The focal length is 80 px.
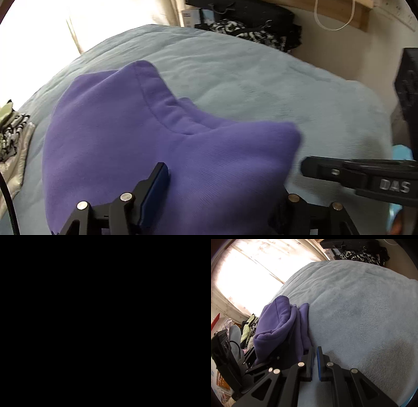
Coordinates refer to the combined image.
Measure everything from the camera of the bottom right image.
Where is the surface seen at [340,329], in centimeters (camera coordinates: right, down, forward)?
(5.1, 0.4, 15.2)

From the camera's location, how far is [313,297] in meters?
0.303

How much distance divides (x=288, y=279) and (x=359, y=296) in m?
1.315

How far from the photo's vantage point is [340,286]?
0.220m

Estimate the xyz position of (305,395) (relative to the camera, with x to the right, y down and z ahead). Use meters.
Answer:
(-0.019, 0.142, 0.120)

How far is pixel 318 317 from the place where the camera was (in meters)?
0.217

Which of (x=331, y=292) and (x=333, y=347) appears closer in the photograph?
(x=333, y=347)

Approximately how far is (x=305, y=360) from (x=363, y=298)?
170 mm

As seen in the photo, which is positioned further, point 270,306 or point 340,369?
point 270,306

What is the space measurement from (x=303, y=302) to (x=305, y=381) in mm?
321

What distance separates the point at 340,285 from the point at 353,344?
0.650 ft

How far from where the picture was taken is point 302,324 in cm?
21.3

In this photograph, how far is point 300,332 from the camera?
0.192m

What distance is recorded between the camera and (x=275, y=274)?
37.75 inches

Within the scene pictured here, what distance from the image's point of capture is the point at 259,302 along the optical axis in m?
1.184

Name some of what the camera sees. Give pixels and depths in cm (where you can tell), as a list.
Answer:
- blanket (360, 303): 14.6 cm
- hoodie (278, 324)

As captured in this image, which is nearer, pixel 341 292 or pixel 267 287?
pixel 341 292

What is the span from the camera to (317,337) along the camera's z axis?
0.183m
